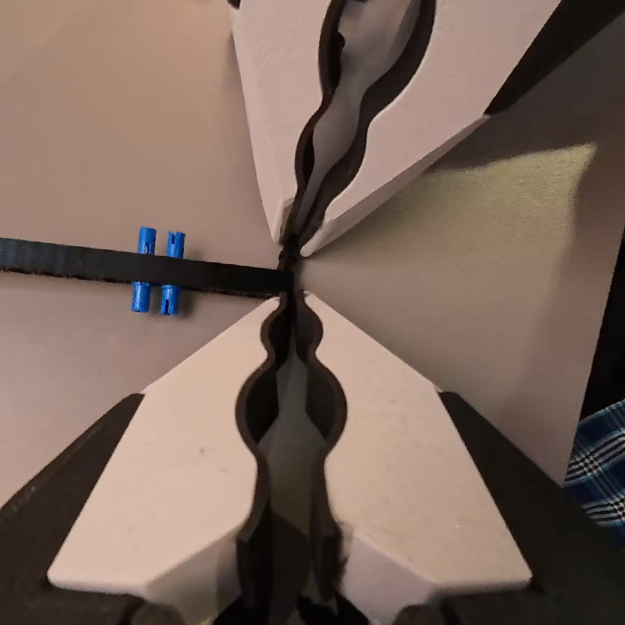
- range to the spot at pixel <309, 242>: 5.9 in
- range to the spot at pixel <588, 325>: 6.8 in
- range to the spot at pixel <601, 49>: 8.3 in
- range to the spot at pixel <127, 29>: 6.8 in
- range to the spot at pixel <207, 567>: 2.5 in
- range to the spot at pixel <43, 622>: 2.2 in
